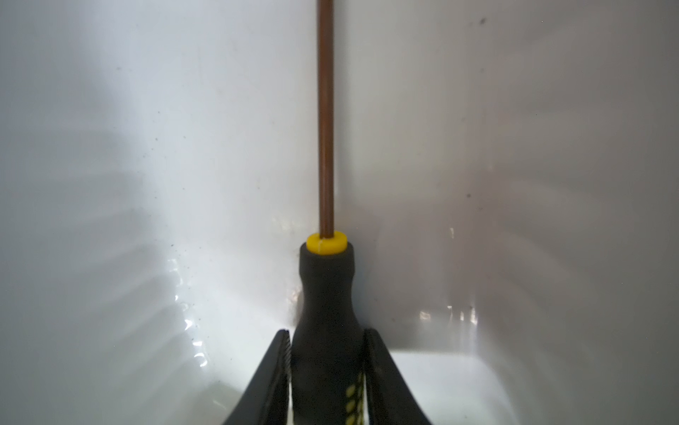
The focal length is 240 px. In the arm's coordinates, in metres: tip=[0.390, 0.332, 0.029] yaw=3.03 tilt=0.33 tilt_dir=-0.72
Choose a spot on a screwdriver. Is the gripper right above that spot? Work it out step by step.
Screwdriver: at (326, 353)
Spot straight below the gripper: (330, 342)
Error right in the picture ≈ 0.002 m
Error up in the picture ≈ 0.009 m (measured in the arm's xy plane; from this camera angle, the point appears below the landing spot)
Picture right, in the arm's axes = (cos(yaw), sin(yaw)) = (cos(3.03), sin(3.03)) = (-0.994, 0.111)
Picture up, in the arm's axes = (-sin(yaw), cos(yaw)) = (-0.111, -0.994)
Move = error right · picture right + error up · picture up = 0.002 · (-0.994, 0.111) + 0.009 · (-0.111, -0.994) = (-0.003, -0.009) m
Target = tip + move = (0.390, 0.332) + (-0.003, -0.009) = (0.387, 0.323) m
Distance to move = √((-0.003)² + (-0.009)²) = 0.009 m
Lined up (within 0.02 m)? 0.009 < 0.02, so yes
